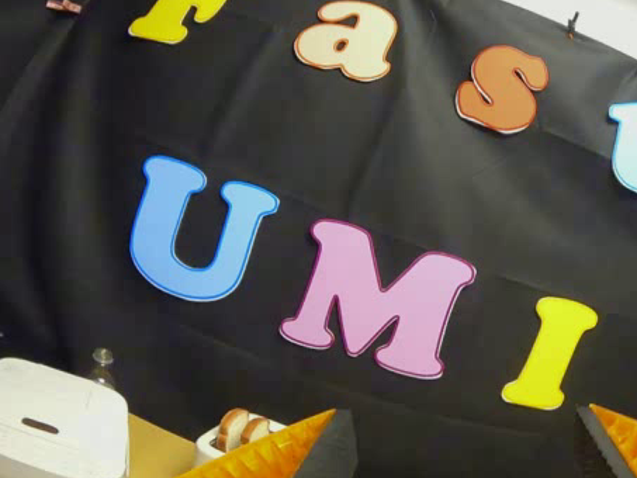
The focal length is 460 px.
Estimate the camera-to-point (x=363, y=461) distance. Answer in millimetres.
922 mm
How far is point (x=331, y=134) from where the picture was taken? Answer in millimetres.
1020 mm
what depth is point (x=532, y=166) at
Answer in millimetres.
982 mm
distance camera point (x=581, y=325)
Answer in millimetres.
911 mm
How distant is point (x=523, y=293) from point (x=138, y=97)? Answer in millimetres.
1081 mm
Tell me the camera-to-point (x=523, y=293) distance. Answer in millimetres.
932 mm
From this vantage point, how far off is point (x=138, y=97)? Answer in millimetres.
1038 mm
